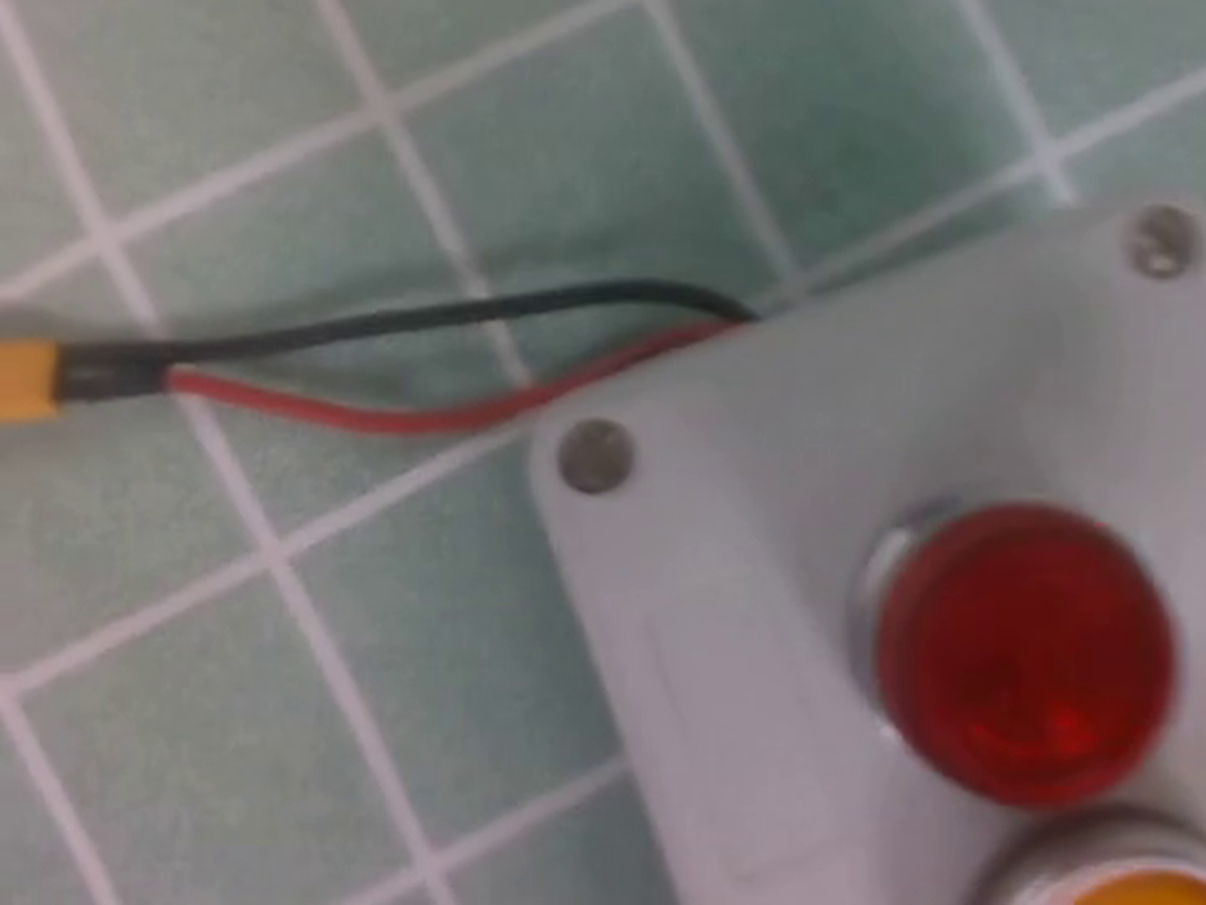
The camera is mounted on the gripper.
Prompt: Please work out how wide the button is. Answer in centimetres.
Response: 2.9 centimeters

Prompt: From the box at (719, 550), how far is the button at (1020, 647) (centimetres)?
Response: 3.0 centimeters

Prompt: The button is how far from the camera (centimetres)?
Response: 12.7 centimeters

